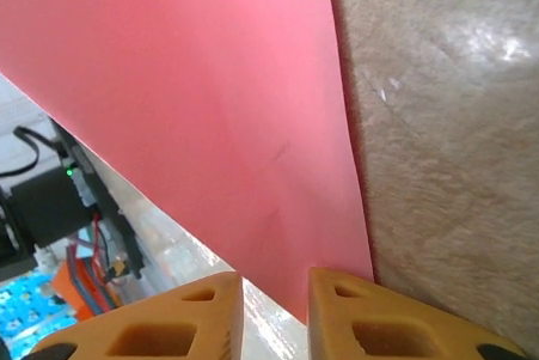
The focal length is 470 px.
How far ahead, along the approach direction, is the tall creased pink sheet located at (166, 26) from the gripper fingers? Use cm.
roughly 2.2 centimeters

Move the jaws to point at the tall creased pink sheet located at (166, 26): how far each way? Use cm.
left by 2.2 centimeters / up by 4.7 centimeters

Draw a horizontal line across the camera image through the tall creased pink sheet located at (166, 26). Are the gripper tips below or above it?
below

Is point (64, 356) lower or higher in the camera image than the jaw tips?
lower

